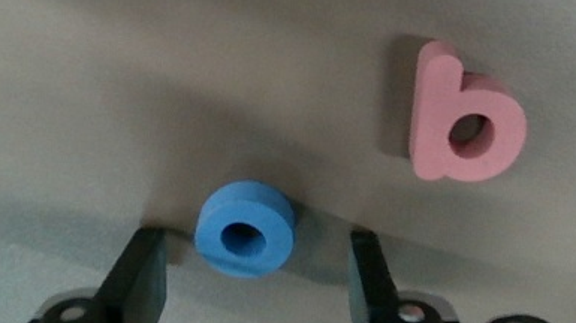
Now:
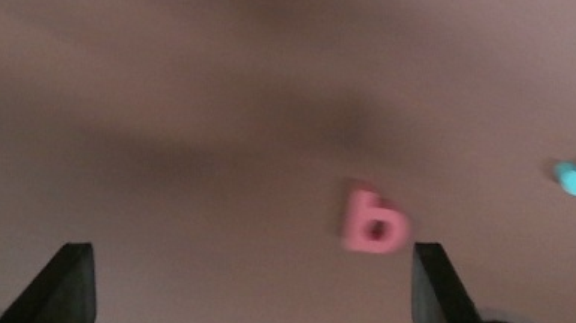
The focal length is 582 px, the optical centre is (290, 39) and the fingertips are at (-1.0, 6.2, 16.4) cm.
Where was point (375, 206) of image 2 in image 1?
[469, 87]
